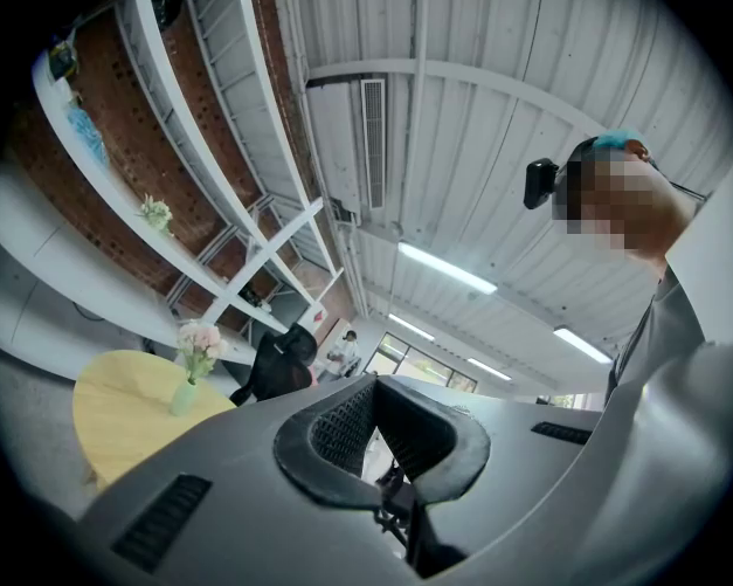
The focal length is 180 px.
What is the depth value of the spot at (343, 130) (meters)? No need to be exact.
1.18 m
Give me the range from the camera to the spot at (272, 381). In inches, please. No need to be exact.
35 in
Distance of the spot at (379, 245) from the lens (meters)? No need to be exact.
2.82 m
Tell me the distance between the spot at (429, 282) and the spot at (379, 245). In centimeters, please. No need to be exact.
105 cm
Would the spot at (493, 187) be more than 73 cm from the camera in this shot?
yes
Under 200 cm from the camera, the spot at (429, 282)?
no
